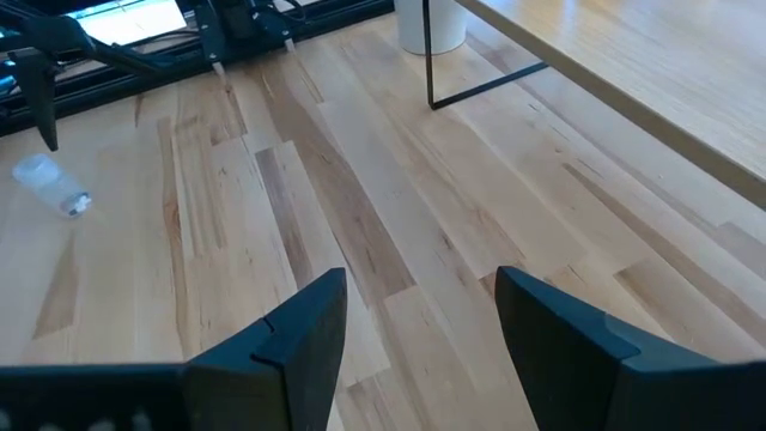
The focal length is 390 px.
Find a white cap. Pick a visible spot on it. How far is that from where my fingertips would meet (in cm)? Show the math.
Where the fingertips would meet: pixel (426, 283), depth ≈ 10.9 cm
White cap: pixel (36, 171), depth ≈ 36.4 cm
Forward = object depth − fingertip depth = 36.4 − 10.9 = 25.5 cm
Right of the fingertips ≈ -34.5 cm
Down from the fingertips ≈ -6.1 cm
Distance = √(forward² + right² + down²) = √(25.5² + (-34.5)² + (-6.1)²) = 43.3 cm
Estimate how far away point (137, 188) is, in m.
0.42
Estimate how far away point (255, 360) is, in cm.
5.9
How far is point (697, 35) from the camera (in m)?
0.22
